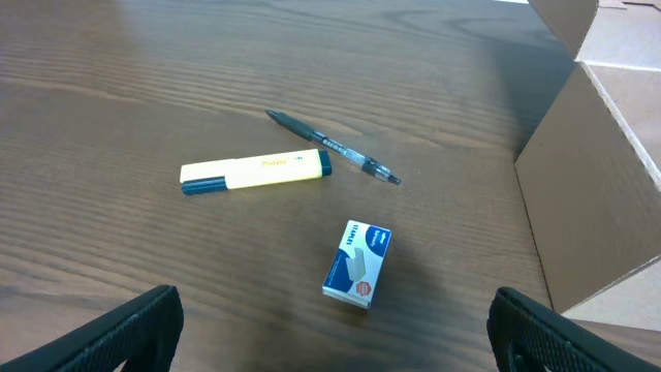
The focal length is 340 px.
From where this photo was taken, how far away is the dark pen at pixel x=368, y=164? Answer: That's 28.0 cm.
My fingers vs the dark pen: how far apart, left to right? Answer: Close to 3.0 cm right.
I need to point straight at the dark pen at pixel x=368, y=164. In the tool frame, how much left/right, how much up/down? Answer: Move the gripper 3.0 cm right and 3.5 cm down.
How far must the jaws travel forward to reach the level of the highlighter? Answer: 16.5 cm ahead.
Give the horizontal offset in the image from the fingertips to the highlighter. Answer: Approximately 7.8 cm left.
